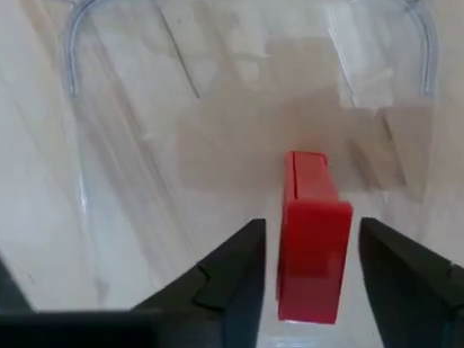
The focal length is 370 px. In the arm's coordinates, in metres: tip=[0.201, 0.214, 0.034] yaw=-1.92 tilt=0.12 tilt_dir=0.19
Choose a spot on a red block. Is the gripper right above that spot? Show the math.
Red block: pixel (314, 214)
Going straight down, the gripper lands at: (318, 234)
Offset right in the picture ≈ -0.001 m
Offset up in the picture ≈ 0.012 m
Picture right, in the arm's axes = (cos(yaw), sin(yaw)) = (cos(-1.92), sin(-1.92)) = (-0.342, -0.940)
Picture up, in the arm's axes = (-sin(yaw), cos(yaw)) = (0.940, -0.342)
Move = offset right × picture right + offset up × picture up = -0.001 × (-0.342, -0.940) + 0.012 × (0.940, -0.342) = (0.012, -0.003) m
Target = tip + move = (0.201, 0.214) + (0.012, -0.003) = (0.213, 0.211) m
Distance to move = √(0.012² + (-0.003)²) = 0.012 m
Lined up (within 0.02 m)? 0.012 < 0.02, so yes
